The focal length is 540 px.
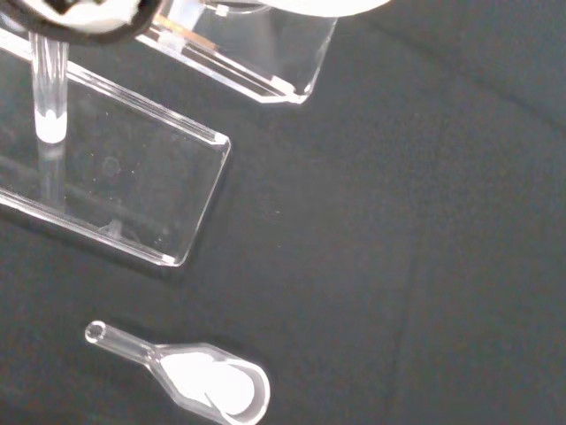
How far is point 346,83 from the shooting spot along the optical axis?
42.2 cm

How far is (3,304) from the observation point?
0.286 meters

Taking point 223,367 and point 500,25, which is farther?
point 500,25

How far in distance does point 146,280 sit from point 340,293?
0.420 feet

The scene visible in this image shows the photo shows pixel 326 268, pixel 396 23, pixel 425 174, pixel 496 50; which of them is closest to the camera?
pixel 326 268

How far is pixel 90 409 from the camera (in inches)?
11.24

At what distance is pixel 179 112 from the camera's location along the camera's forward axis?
1.181 feet

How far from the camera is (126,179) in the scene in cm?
33.1

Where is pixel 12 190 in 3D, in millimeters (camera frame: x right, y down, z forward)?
(-153, -13, 305)

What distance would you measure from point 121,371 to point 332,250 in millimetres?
155

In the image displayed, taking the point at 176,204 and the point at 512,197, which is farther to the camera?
the point at 512,197

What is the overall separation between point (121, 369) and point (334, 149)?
0.687 feet

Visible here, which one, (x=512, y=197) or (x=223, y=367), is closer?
(x=223, y=367)

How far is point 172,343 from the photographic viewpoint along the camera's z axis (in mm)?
311

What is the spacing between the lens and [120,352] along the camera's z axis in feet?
0.979

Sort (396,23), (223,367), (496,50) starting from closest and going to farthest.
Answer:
(223,367)
(396,23)
(496,50)

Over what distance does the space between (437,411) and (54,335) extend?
0.245 metres

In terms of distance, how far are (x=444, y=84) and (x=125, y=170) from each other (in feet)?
0.920

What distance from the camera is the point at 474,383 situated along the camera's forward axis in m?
0.380

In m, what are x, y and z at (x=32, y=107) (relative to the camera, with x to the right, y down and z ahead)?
(-0.150, -0.063, 0.324)

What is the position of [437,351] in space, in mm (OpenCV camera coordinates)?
(105, 96, 377)

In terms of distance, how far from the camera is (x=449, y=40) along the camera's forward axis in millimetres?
483

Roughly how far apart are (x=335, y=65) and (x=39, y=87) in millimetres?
231
